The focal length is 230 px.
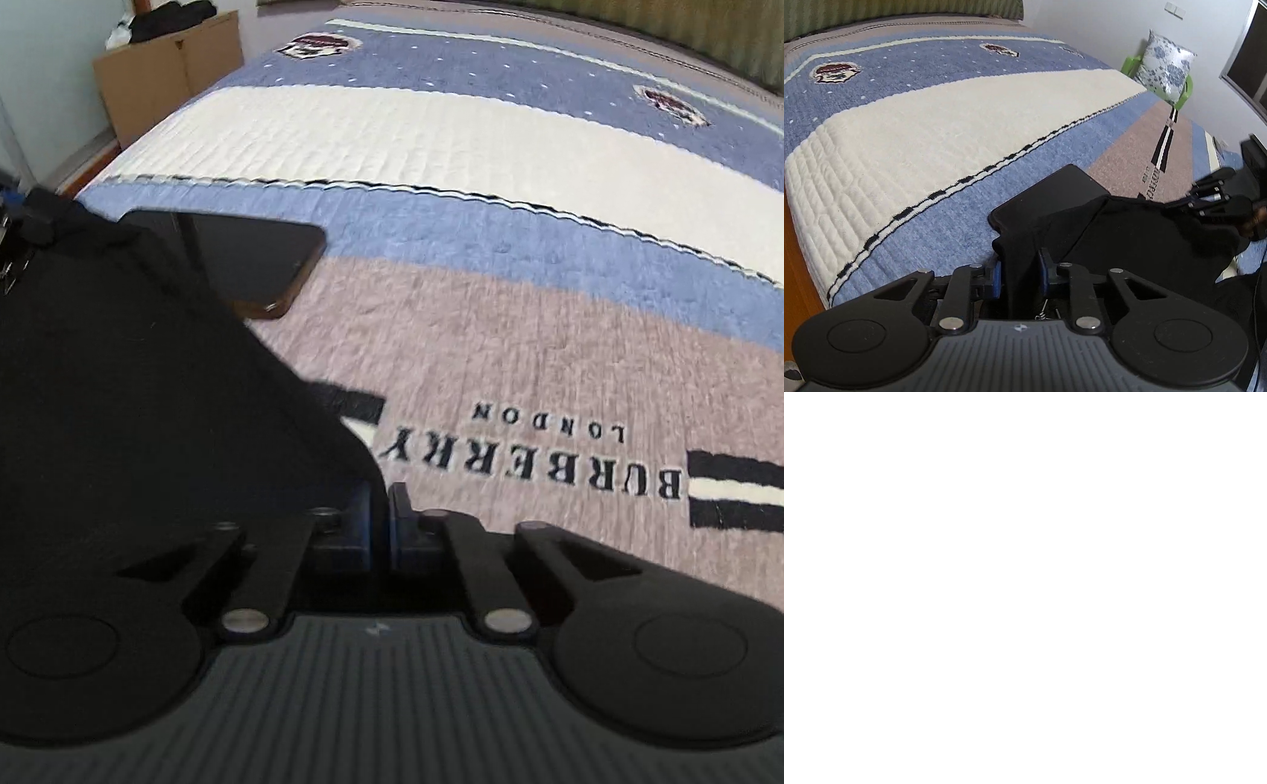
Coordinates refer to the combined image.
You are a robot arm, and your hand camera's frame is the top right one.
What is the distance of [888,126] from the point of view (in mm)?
264

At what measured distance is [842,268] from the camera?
15.3 cm

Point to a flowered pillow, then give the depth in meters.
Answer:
(1164, 68), 1.310 meters

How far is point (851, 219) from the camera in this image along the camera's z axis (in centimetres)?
17.6

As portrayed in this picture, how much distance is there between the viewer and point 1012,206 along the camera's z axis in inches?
9.43

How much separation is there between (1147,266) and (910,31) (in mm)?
987

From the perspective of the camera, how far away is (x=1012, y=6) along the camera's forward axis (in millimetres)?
1473

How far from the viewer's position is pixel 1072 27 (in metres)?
1.71

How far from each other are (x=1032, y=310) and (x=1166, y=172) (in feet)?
1.45

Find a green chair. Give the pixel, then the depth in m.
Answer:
(1186, 90), 1.341 m

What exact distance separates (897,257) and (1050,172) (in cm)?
20.9

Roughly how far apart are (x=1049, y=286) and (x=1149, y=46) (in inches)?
77.47

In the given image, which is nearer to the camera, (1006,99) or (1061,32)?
(1006,99)

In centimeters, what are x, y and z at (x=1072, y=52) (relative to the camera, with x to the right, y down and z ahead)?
(25.0, -76.8, 106.2)

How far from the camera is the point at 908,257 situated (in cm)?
16.8

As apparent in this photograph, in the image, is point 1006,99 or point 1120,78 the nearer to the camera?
point 1006,99

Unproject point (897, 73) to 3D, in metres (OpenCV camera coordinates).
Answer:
(-0.263, -0.255, 0.381)

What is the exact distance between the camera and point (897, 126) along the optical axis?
26.9cm

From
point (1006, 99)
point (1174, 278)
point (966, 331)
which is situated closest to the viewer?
point (966, 331)

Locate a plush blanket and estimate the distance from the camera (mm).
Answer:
(948, 122), 308 mm
